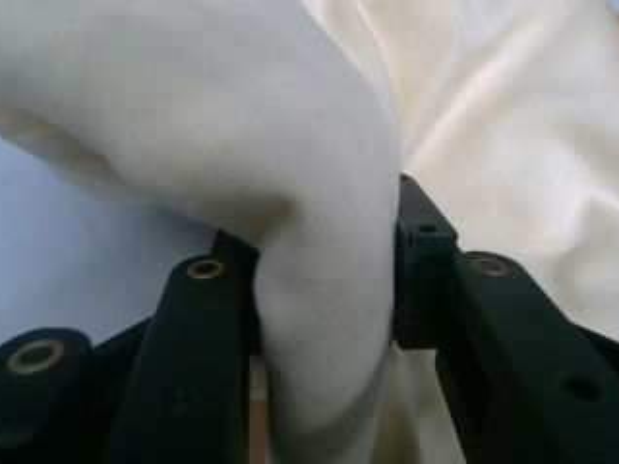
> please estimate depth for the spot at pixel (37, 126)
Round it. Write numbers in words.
eight centimetres
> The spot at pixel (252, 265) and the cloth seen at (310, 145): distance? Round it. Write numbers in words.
three centimetres
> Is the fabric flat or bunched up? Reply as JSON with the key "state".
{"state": "bunched up"}
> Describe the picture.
A close-up shows a dark two-jaw gripper pinching a fold of soft, cream-coloured ribbed fabric above a pale surface.
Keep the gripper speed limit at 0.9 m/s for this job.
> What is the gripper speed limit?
The gripper speed limit is 0.9 m/s.
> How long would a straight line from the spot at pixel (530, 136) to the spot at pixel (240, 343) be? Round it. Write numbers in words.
twelve centimetres
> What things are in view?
A cream cloth, a pair of black gripper jaws and a pale surface are in view.
